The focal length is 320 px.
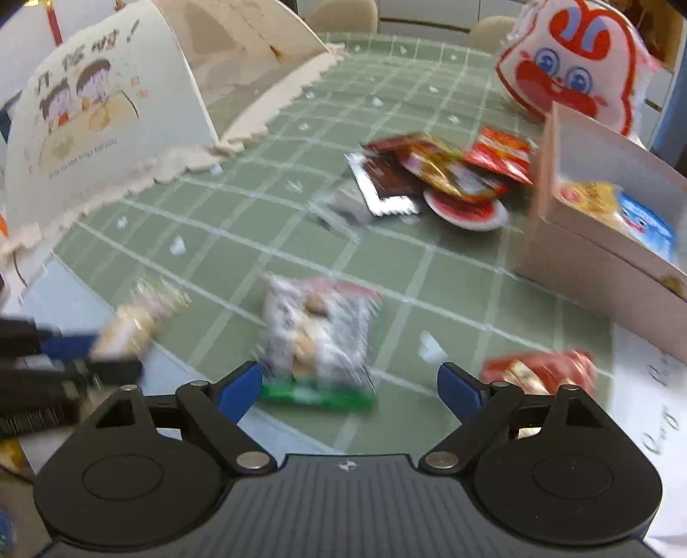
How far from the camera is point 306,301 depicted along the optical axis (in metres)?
0.167

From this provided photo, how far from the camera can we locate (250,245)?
0.739ft

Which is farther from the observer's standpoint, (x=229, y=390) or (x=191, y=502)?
(x=229, y=390)

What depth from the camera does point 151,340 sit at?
0.606 feet

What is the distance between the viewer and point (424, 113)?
341 mm

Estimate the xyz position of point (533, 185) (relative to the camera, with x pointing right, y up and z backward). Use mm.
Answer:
(160, 91, -233)

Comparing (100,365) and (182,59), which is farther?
(182,59)

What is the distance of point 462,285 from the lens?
0.197 m

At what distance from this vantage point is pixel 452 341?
17.6 centimetres

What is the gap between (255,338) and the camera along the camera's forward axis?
0.604 feet

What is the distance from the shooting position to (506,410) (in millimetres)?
71

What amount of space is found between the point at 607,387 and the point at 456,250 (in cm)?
14.3

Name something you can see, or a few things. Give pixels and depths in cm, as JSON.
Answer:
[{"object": "red packet", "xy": [541, 369], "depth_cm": 14.7}, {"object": "pink open box", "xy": [593, 266], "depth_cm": 15.8}]

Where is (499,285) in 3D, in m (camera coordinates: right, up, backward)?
(0.099, 0.003, -0.195)

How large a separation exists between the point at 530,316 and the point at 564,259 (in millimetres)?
44

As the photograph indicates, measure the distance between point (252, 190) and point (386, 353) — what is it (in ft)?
0.605

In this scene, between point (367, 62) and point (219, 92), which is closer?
point (219, 92)

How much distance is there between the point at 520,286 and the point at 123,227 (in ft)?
1.137
